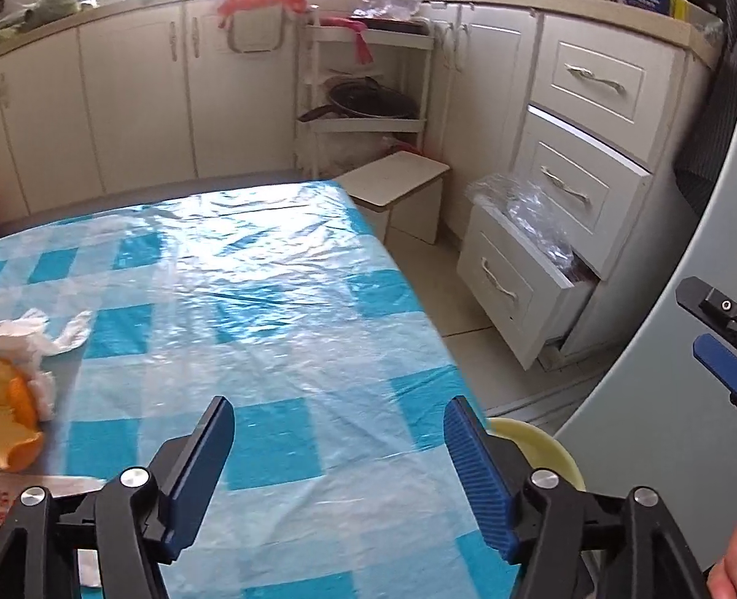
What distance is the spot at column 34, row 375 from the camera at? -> ~17.8 centimeters
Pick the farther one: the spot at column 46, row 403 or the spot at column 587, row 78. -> the spot at column 587, row 78
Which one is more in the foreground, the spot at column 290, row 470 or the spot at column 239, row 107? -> the spot at column 290, row 470
